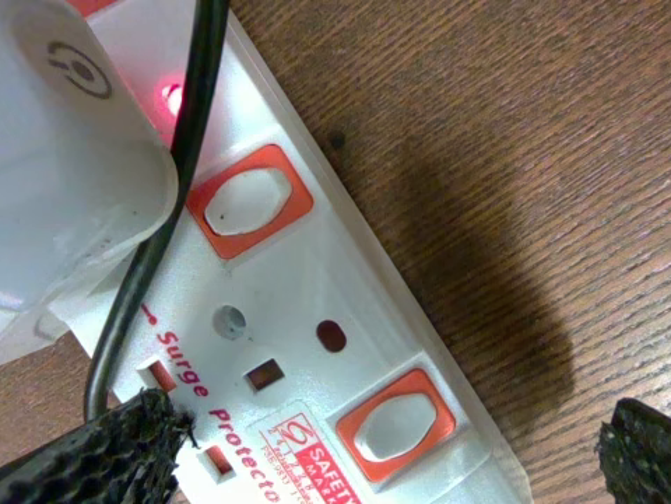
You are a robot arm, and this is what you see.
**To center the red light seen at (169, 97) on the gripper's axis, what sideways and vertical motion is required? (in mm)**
44 left, 62 up

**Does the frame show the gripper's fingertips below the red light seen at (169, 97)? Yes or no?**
Yes

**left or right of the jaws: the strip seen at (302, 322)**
left

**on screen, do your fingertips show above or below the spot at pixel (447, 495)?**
Above

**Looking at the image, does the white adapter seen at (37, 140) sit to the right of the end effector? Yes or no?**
No

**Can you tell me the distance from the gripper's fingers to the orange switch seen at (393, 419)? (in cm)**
0.3

